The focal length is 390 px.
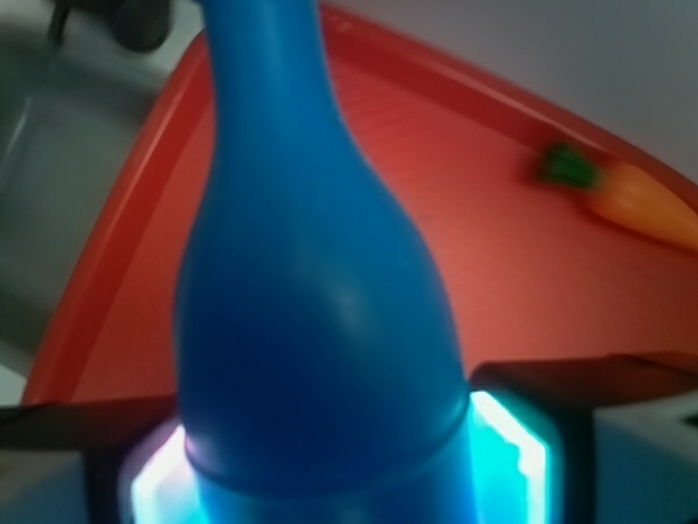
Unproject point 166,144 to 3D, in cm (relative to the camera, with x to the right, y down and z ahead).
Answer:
(-9.5, -6.1, 19.6)

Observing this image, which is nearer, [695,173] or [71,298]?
[71,298]

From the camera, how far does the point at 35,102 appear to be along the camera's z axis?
0.650 feet

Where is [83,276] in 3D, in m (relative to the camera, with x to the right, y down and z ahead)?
(-0.134, 0.007, 0.185)

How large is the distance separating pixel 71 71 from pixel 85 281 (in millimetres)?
120

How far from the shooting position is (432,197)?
0.680ft

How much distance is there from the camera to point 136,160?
7.48 inches

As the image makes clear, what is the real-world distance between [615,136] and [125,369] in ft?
0.985

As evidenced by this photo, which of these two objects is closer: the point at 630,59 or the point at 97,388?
the point at 97,388

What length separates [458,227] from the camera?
0.681 feet

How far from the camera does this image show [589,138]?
21.3cm

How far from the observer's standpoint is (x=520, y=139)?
0.214 metres

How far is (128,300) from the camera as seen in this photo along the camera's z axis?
0.626 ft

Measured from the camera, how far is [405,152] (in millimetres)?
208

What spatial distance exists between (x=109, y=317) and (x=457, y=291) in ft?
0.596

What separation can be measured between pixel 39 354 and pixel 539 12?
0.336m

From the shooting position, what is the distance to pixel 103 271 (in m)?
0.189

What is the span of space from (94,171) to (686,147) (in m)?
0.346

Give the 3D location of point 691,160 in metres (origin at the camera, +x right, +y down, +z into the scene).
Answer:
(0.209, -0.062, 0.221)

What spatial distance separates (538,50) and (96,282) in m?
0.273

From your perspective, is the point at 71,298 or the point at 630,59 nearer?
the point at 71,298
